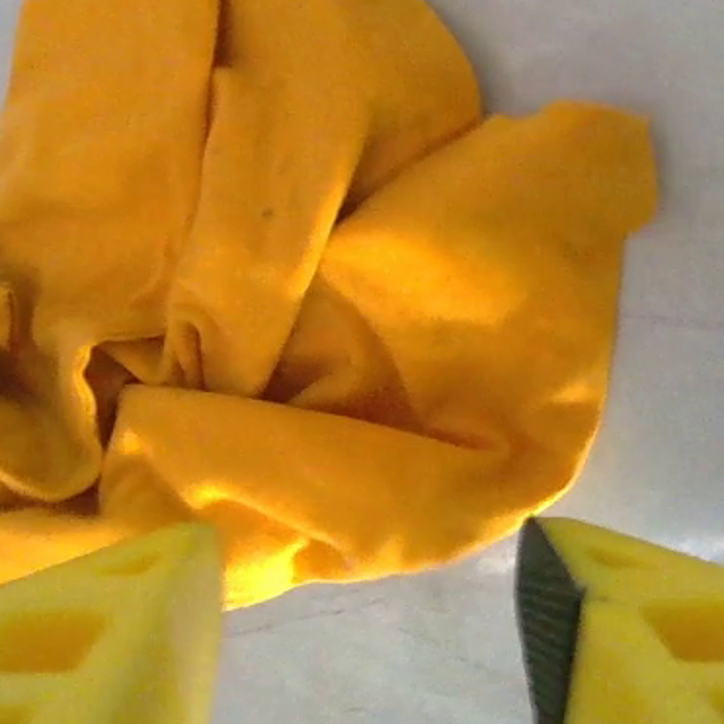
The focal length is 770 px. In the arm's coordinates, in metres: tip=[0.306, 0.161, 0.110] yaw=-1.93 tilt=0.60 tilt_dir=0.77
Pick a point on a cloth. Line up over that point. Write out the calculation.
Cloth: pixel (285, 301)
Spot straight below the gripper: (593, 347)
Error right in the picture ≈ -0.074 m
Error up in the picture ≈ 0.005 m
Picture right, in the arm's axes = (cos(yaw), sin(yaw)) = (cos(-1.93), sin(-1.93)) = (-0.352, -0.936)
Picture up, in the arm's axes = (-sin(yaw), cos(yaw)) = (0.936, -0.352)
Move = error right · picture right + error up · picture up = -0.074 · (-0.352, -0.936) + 0.005 · (0.936, -0.352) = (0.031, 0.068) m
Goal = tip + move = (0.306, 0.161) + (0.031, 0.068) = (0.337, 0.229) m
Distance to move = √(0.031² + 0.068²) = 0.075 m
Lined up already (within 0.02 m)? 0.075 ≥ 0.02, so no
